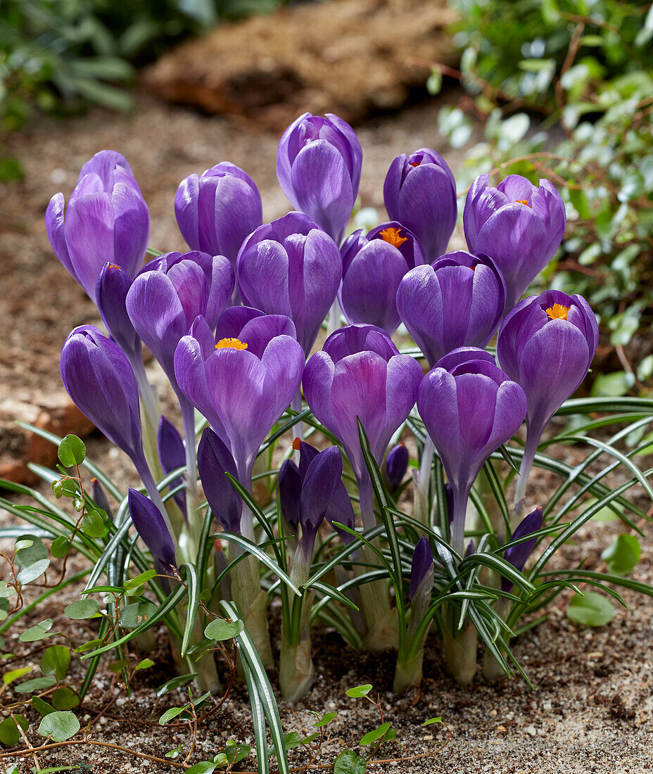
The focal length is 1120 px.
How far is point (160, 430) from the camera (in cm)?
53.5
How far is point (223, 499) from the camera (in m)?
0.466
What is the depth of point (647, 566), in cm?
64.2
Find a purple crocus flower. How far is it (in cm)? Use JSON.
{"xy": [546, 358], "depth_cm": 43.2}
